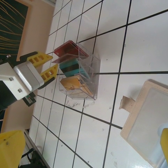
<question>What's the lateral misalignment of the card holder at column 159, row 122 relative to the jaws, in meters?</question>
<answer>0.094 m right</answer>
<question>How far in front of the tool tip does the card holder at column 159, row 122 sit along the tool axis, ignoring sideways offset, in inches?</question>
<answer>3.1 in</answer>
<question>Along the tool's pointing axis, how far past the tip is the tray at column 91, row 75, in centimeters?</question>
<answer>23.1 cm</answer>
